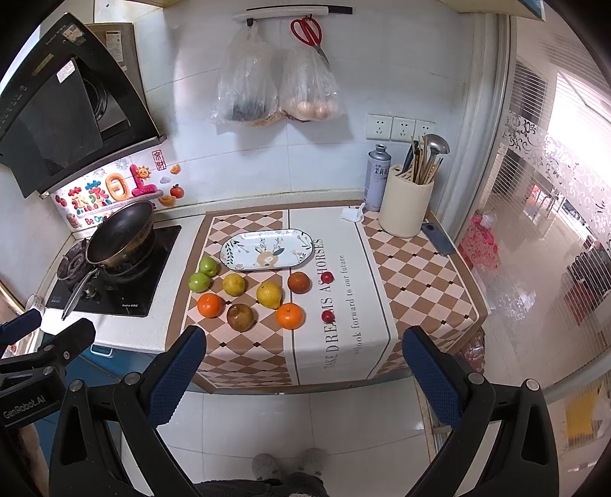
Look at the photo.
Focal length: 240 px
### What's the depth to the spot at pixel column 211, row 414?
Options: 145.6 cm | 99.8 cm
99.8 cm

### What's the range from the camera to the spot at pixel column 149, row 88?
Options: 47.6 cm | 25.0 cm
47.6 cm

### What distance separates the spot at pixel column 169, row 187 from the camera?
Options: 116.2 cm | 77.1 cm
77.1 cm

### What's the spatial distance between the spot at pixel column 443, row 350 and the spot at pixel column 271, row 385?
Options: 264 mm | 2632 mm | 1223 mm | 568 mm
568 mm

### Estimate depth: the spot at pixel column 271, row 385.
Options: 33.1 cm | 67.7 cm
67.7 cm

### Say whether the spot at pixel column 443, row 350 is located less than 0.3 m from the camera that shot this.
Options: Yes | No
No

